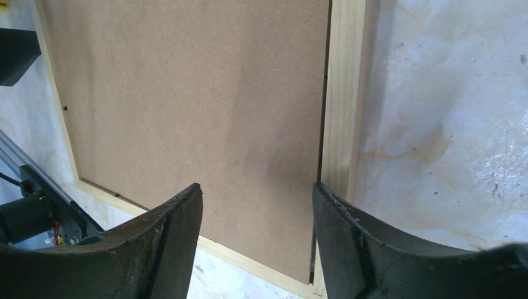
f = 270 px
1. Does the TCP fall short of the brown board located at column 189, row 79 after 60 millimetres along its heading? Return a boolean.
true
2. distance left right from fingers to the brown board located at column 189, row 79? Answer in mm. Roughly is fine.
left 50 millimetres
